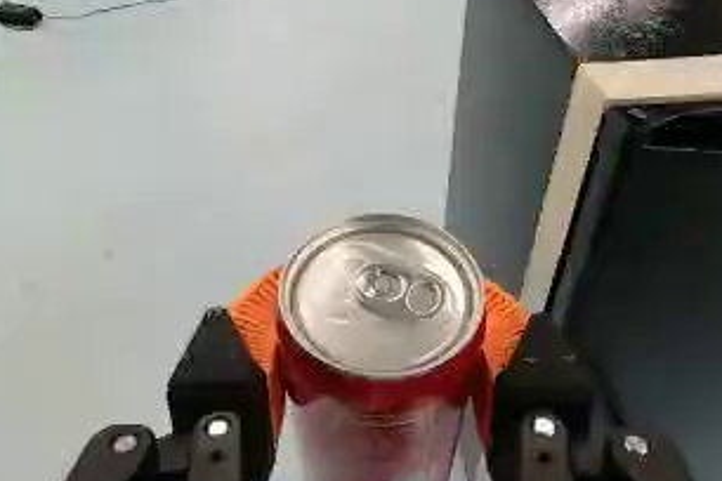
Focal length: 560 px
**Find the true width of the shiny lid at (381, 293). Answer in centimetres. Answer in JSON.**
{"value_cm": 6.0}

